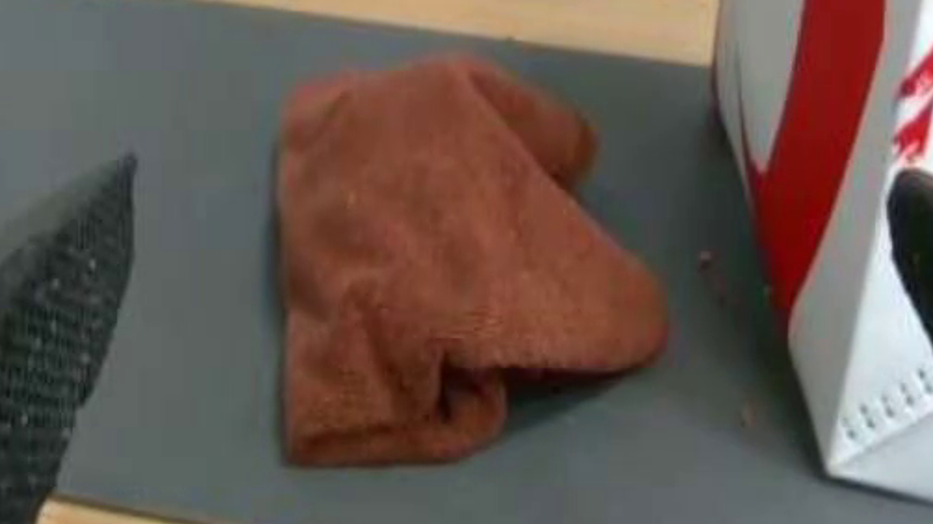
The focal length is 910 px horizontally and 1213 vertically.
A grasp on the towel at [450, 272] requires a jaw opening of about 3.9 in.
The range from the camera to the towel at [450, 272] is 9.0 in.
